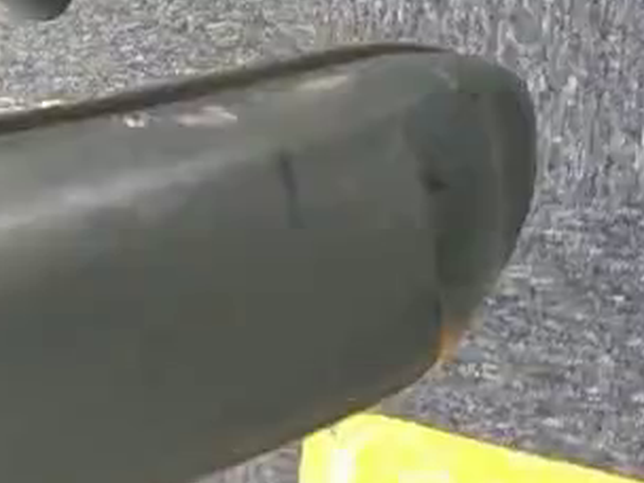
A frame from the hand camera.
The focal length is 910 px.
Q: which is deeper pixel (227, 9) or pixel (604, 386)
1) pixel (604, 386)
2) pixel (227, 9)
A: 2) pixel (227, 9)
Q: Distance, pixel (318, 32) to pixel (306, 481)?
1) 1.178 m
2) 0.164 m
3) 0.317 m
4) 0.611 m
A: 3) 0.317 m
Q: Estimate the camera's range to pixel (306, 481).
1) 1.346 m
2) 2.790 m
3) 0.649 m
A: 3) 0.649 m
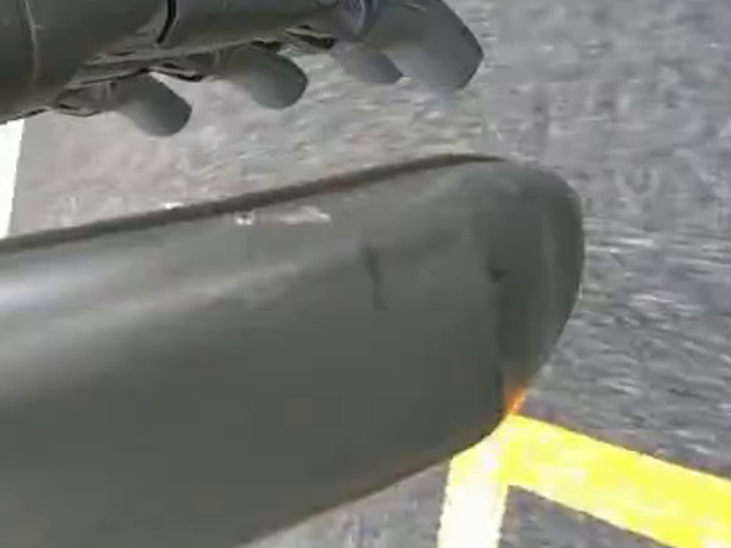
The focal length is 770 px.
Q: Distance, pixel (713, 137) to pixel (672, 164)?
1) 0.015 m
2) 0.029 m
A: 2) 0.029 m
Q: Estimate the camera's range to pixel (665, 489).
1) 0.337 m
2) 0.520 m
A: 2) 0.520 m
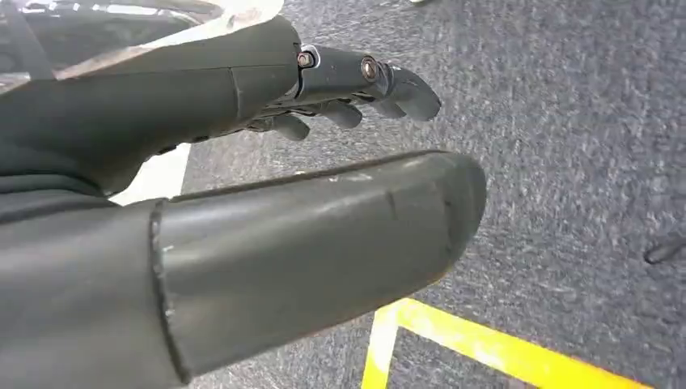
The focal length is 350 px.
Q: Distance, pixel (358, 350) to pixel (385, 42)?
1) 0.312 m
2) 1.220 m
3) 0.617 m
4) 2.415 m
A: 3) 0.617 m
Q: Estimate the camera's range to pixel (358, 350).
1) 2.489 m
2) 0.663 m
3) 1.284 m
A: 2) 0.663 m
